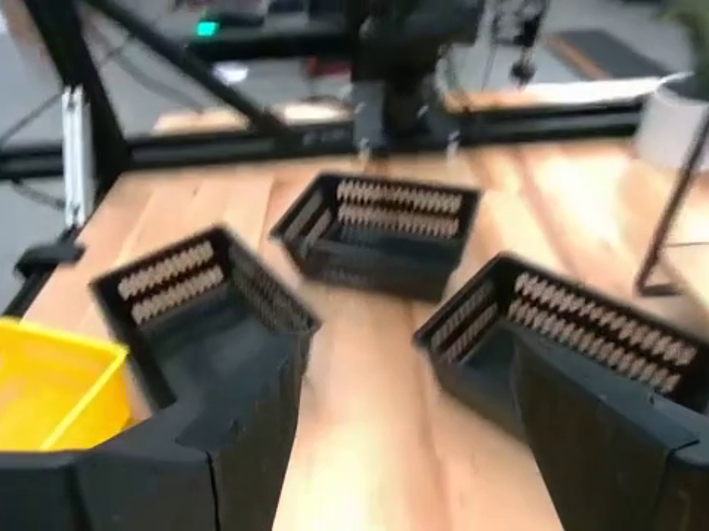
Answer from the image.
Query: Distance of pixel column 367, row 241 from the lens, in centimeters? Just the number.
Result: 45.4
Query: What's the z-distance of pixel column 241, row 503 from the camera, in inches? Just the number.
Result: 2.6
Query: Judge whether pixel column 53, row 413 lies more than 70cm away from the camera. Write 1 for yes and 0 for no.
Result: 0
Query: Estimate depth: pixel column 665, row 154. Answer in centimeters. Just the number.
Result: 51.1
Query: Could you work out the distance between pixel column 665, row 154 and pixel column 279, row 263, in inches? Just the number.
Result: 17.0
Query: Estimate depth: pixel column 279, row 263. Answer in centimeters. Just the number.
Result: 44.2
